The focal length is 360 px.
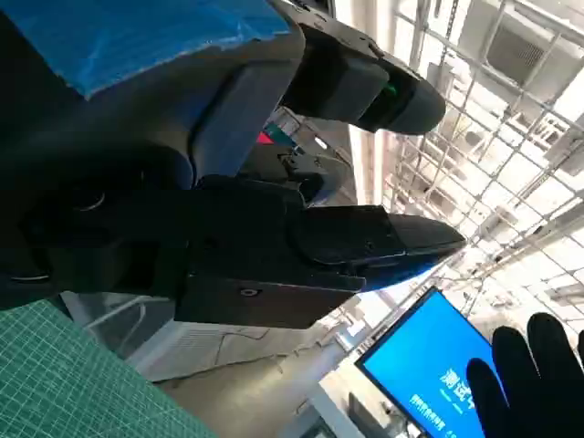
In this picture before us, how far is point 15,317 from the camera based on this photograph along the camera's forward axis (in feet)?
1.107

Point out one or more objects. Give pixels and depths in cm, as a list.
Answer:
- blue screen (429, 359): 106.9 cm

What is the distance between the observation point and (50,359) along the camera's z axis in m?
0.336

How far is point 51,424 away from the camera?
0.286 m

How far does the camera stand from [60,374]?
13.05 inches

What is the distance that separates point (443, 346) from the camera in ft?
3.519

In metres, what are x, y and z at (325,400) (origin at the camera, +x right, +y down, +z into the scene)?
(0.098, 0.507, 1.010)

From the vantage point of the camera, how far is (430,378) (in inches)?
41.62

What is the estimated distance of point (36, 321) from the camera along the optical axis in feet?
1.173

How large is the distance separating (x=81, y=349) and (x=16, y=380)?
9.3 cm

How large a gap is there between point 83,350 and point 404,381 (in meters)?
0.949

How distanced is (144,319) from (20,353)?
108.7 centimetres

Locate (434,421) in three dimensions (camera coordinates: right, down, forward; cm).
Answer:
(41.7, 57.9, 102.6)

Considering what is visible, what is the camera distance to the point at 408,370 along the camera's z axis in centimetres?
107.1

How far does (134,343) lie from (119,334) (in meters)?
0.089
